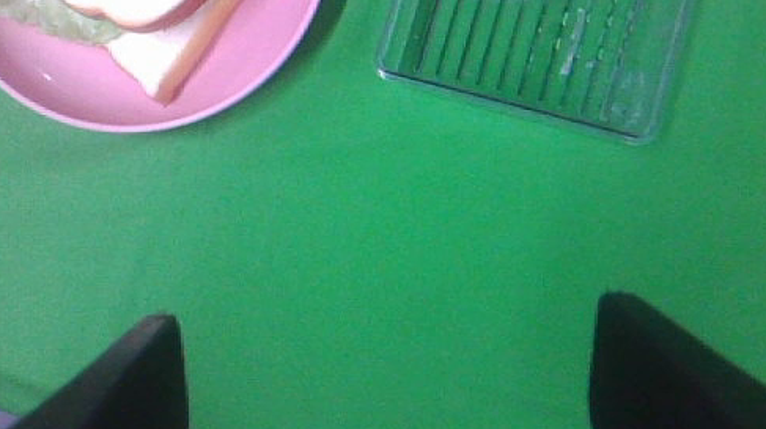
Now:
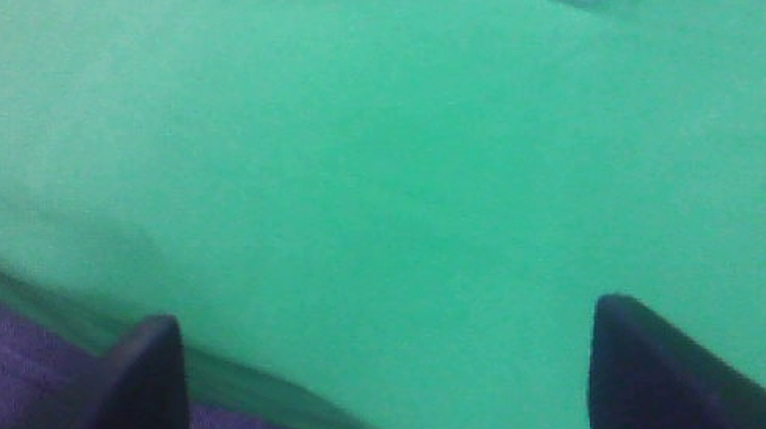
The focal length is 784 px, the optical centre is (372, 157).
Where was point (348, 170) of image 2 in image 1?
[386, 356]
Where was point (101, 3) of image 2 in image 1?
[114, 190]
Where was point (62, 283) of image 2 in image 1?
out of view
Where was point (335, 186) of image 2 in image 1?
[376, 375]
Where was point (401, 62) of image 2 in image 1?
[425, 227]
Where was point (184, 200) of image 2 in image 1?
[237, 404]
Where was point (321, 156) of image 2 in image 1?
[359, 343]
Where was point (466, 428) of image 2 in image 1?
out of view
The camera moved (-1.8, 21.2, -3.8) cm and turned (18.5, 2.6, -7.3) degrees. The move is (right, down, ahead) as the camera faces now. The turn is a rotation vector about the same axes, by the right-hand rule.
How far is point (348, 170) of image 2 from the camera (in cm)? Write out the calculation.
Match in image 1: (386, 356)
Lens distortion: small
Corrected for the turn = (386, 356) rotated by (-18.5, -2.6, 7.3) degrees = (302, 659)
Shift in y = 659 − 170 = 489 px
Pixels from centre = 659 − 157 = 502 px
Depth = (focal length × move down − pixels from centre × move ahead) / shift = (784 × 21.2 − 502 × (-3.8)) / 489 = (16620.8 − (-1907.6)) / 489 = 18528.4 / 489 = 37.9 cm
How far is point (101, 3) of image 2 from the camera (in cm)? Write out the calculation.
Match in image 1: (114, 190)
Lens distortion: small
Corrected for the turn = (114, 190) rotated by (-18.5, -2.6, 7.3) degrees = (37, 419)
Shift in y = 419 − 3 = 416 px
Pixels from centre = 419 − 157 = 262 px
Depth = (focal length × move down − pixels from centre × move ahead) / shift = (784 × 21.2 − 262 × (-3.8)) / 416 = (16620.8 − (-995.6)) / 416 = 17616.4 / 416 = 42.3 cm
